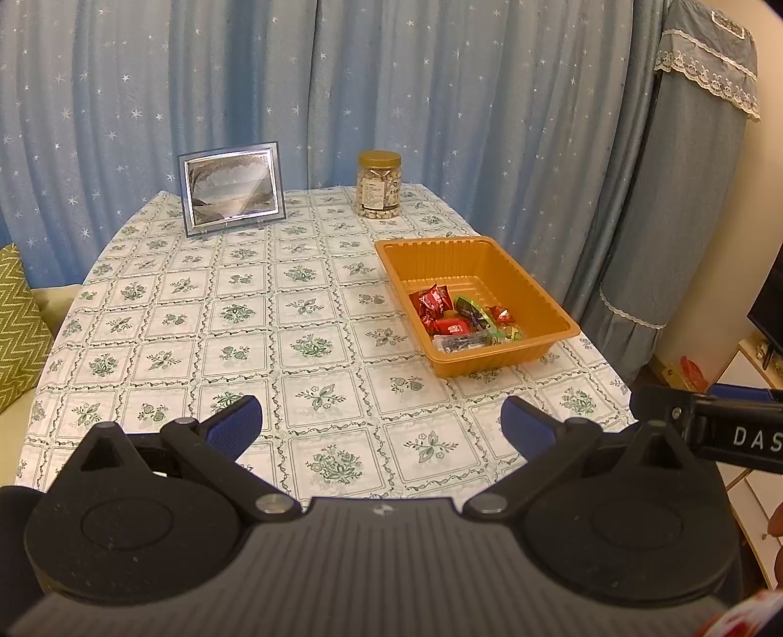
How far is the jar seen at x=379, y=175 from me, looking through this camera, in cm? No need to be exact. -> 74 centimeters
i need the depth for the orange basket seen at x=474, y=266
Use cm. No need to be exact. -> 62 centimeters
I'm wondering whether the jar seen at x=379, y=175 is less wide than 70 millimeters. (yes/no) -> No
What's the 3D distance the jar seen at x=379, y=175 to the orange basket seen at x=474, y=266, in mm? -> 293 millimeters
